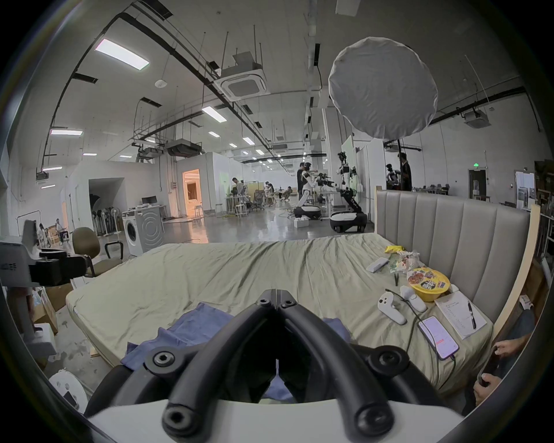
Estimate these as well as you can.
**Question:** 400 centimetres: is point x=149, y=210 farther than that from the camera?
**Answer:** No.

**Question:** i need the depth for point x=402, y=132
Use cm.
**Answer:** Approximately 90.0 centimetres.

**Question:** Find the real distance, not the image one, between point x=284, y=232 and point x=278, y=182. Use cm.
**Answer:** Approximately 441.7 centimetres.

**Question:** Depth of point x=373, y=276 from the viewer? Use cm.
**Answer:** Approximately 61.8 centimetres.

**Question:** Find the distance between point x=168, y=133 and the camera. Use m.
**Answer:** Approximately 6.021 metres.

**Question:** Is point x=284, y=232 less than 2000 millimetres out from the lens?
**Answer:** No.

